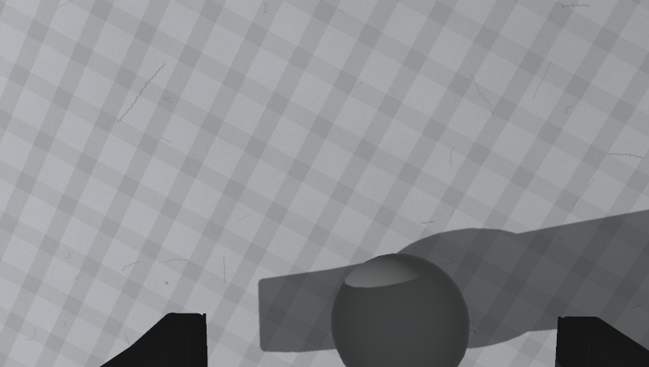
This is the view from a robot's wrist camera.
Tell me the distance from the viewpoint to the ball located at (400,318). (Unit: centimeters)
11.1 centimeters.

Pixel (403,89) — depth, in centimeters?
13.6 centimeters.

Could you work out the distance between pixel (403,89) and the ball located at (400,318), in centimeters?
6.0 centimeters.

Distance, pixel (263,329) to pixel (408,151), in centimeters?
6.5 centimeters.

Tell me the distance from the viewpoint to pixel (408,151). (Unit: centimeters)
13.8 centimeters.

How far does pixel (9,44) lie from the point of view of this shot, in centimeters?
14.1 centimeters.

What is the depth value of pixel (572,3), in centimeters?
13.1 centimeters.

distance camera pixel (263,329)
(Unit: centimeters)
14.8 centimeters.

